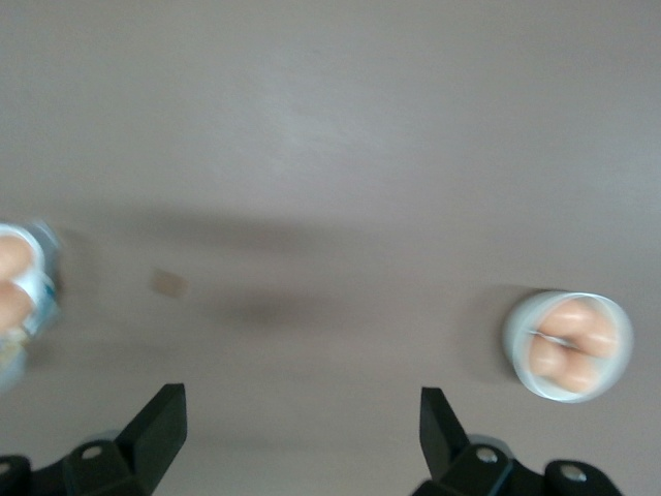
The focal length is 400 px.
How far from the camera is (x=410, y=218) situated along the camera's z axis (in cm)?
41.5

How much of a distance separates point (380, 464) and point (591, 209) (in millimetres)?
378

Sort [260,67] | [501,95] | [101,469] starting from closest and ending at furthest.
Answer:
[101,469], [260,67], [501,95]

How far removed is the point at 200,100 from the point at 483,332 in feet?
1.25

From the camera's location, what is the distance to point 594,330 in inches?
16.61

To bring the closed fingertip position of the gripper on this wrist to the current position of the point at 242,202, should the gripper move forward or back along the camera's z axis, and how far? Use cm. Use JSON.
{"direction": "forward", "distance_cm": 22.5}

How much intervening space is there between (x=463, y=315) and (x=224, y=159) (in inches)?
11.87

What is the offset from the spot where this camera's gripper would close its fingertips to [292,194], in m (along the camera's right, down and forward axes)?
(-0.029, -0.114, 0.230)

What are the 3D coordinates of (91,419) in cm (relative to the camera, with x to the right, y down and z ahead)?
(-25.0, 17.5, 40.9)

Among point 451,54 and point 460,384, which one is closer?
point 451,54

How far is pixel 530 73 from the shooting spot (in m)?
0.40

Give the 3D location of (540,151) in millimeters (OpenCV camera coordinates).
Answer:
(219, -104, 419)

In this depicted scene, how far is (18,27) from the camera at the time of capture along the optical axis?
0.34 m

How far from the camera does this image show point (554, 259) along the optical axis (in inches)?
17.56

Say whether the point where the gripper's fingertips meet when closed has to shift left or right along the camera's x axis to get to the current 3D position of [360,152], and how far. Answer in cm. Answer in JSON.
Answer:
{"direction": "right", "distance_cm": 3.8}

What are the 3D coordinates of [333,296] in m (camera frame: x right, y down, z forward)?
(0.000, 0.049, 0.419)

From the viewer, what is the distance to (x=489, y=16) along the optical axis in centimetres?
38.6

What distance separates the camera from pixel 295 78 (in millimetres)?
374

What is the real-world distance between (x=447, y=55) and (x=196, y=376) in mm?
412

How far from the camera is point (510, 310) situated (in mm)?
450

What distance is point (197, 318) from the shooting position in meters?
0.40

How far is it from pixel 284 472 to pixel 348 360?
153 millimetres

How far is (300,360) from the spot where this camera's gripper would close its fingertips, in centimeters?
27.2

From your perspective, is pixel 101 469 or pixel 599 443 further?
pixel 599 443

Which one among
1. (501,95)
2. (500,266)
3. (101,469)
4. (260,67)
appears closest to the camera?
(101,469)

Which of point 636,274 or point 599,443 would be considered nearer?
point 636,274

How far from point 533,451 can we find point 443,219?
32.2cm
